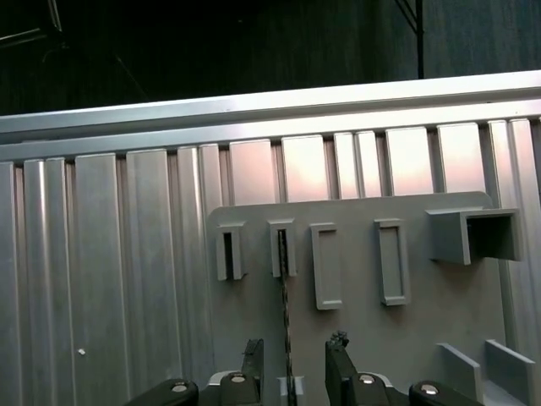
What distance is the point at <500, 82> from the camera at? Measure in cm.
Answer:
Approximately 25.3 centimetres
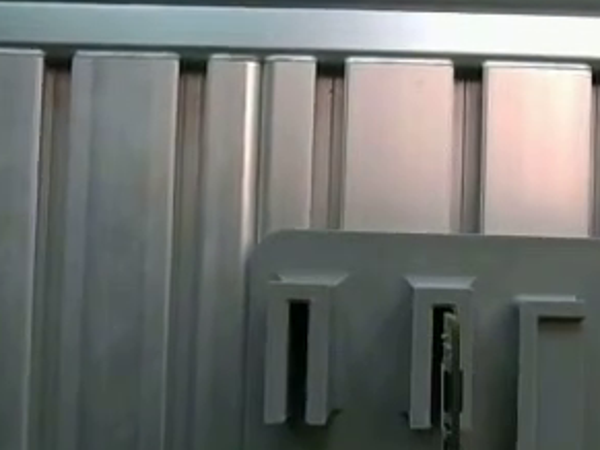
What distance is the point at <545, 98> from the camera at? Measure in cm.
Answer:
Approximately 22.8 centimetres
